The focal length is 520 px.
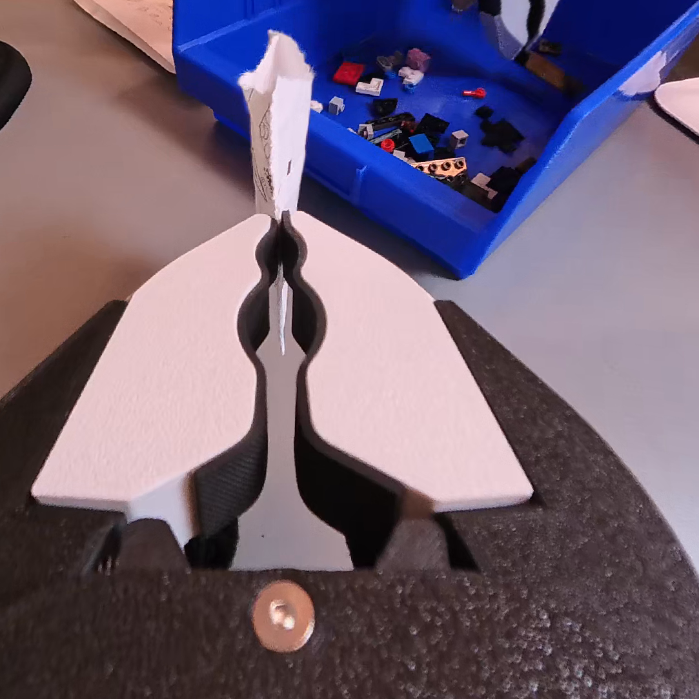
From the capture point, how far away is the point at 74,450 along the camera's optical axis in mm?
69

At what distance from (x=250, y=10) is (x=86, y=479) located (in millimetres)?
302

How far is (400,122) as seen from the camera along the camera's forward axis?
1.035ft

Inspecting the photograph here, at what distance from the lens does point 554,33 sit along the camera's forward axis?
391 millimetres

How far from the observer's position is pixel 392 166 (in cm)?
22.1

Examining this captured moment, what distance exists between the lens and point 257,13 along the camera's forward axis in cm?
28.0

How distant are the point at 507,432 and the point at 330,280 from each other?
4.1 centimetres

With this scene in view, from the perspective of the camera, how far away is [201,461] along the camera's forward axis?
7.0 centimetres

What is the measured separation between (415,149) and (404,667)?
0.918ft

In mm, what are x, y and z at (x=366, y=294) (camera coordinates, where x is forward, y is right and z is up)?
(99, 3, 11)

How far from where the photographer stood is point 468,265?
223mm

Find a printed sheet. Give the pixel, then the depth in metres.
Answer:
(133, 4), 0.361 metres

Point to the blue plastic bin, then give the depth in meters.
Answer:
[455,238], 0.217 meters

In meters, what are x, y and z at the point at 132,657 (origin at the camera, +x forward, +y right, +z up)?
(0.051, -0.020, -0.027)

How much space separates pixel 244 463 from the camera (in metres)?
0.073

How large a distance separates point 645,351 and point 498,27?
198mm

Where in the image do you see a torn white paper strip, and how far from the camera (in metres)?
(277, 121), 0.118 metres
